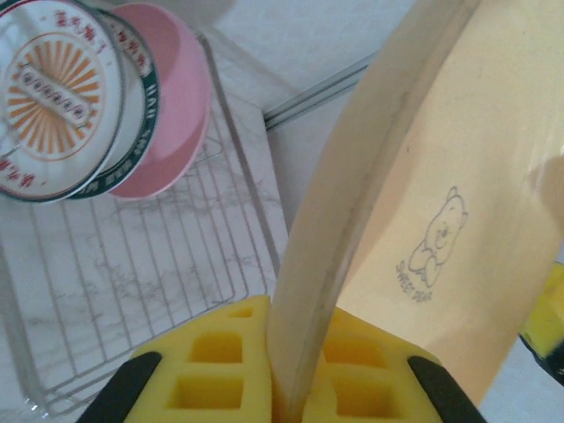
> What's the camera's distance to the green-rimmed plate near (150, 97)?
Approx. 30.6 cm.
> Determine whether the small bear drawing near (436, 231) is positioned farther from the camera than the white plate near (53, 97).
No.
> What's the z-distance of the point at (448, 308) from the camera?
Approx. 16.1 cm.
> Determine the distance from the white plate near (53, 97) to the small bear drawing near (436, 231).
Approx. 32.8 cm.
> Depth-wise, the point at (246, 207) or the point at (154, 167): which comes first?
The point at (154, 167).
> does the pink plate near (172, 123) sit further than 20 cm away from the lens
Yes.
> From the camera's point of view, which is nearer: the point at (256, 79) or the point at (49, 18)?
The point at (49, 18).
> Depth estimate for the point at (518, 389), please.
Approx. 52.4 cm.
